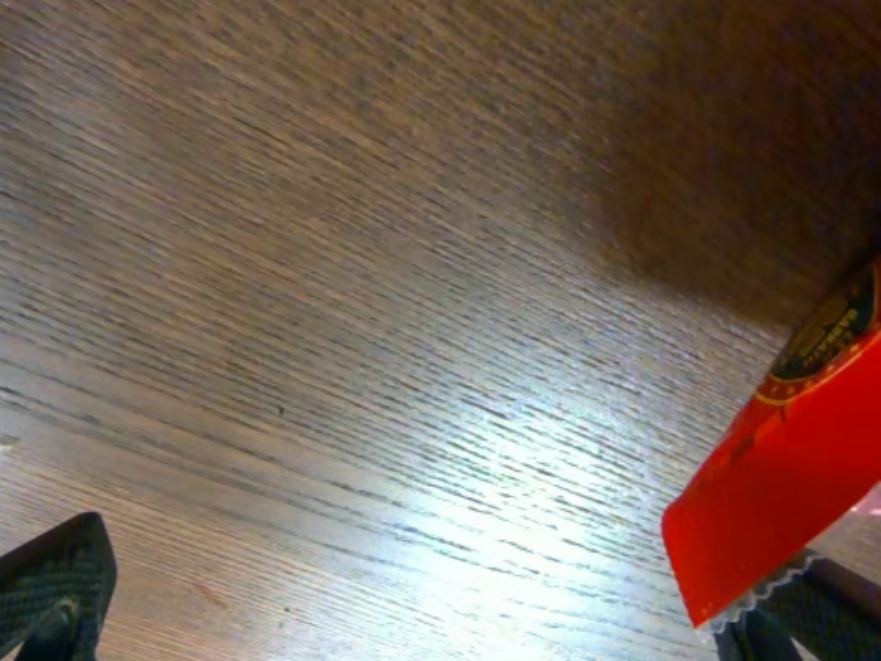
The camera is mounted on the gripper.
With respect to the gripper, is the red packet located on the left or on the right?
right
